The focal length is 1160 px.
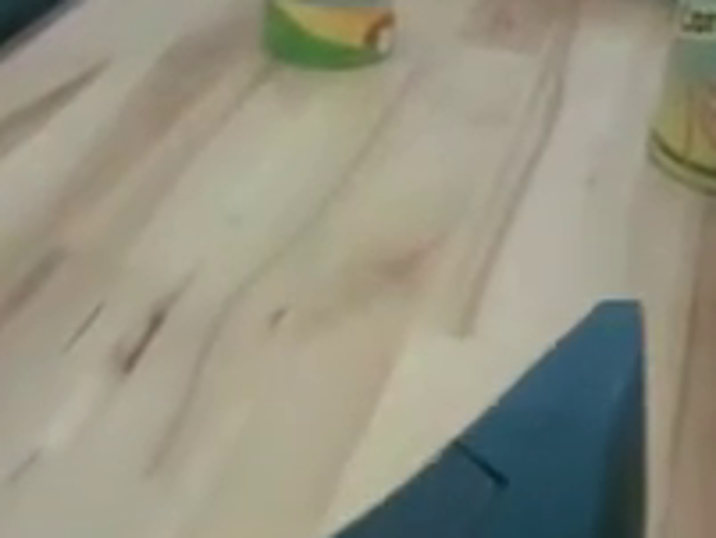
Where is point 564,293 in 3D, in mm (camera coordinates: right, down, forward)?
(77, 10, 428)

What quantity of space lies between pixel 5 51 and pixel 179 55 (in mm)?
73

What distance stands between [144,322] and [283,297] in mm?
46

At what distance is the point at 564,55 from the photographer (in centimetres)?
57.5

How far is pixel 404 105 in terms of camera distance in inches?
20.84

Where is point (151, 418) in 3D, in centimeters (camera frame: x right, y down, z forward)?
(-5.9, 4.4, 38.0)

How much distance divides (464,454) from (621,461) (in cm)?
1.1

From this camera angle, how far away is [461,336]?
0.41 meters

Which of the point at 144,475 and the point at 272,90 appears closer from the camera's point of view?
the point at 144,475

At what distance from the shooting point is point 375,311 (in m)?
0.42

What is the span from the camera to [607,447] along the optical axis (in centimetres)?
7.4

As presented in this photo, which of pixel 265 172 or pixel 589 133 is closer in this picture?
pixel 265 172

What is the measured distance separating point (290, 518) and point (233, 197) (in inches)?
6.17

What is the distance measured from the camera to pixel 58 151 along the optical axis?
491 millimetres

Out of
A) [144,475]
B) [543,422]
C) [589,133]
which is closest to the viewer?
[543,422]

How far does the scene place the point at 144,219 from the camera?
457 mm

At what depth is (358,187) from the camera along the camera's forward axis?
1.567 feet

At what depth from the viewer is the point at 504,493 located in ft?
0.23

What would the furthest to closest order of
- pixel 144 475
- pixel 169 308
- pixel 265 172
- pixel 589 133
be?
pixel 589 133
pixel 265 172
pixel 169 308
pixel 144 475

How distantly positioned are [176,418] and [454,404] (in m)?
0.09

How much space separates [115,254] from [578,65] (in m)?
0.25

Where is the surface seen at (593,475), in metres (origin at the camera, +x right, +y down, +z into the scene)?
(0.014, 0.013, 0.070)
